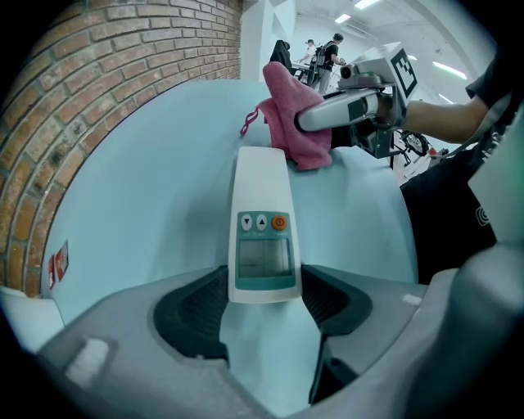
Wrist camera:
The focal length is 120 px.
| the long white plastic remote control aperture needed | 52 millimetres |
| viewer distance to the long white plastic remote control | 100 millimetres |
